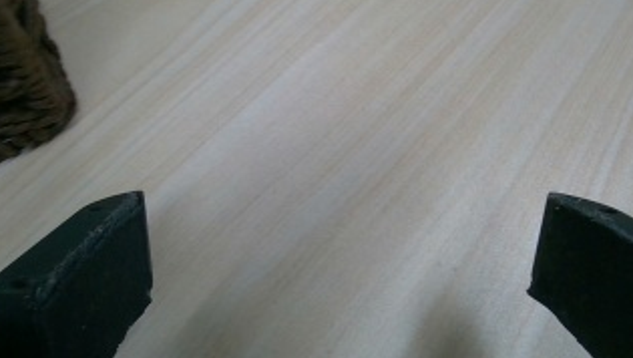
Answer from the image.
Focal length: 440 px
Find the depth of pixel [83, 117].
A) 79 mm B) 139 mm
B
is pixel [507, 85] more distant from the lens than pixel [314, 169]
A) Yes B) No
A
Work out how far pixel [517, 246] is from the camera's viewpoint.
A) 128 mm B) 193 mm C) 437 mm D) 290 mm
A
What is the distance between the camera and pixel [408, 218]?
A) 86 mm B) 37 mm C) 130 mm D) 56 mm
C
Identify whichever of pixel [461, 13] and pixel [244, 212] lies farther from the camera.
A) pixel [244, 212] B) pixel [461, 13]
B
